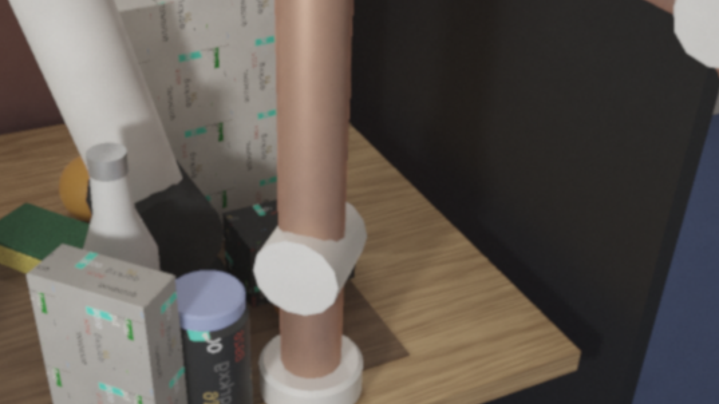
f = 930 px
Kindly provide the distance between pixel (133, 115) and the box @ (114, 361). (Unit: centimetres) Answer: They're about 21.0 cm apart.
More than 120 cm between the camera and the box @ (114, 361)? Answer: no
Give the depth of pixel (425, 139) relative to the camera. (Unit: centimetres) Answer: Looks like 119.8 cm.
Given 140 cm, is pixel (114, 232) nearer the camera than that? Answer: yes
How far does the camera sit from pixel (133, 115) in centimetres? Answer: Estimated at 76.3 cm.
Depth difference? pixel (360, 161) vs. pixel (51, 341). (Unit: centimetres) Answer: Roughly 48.8 cm farther from the camera.
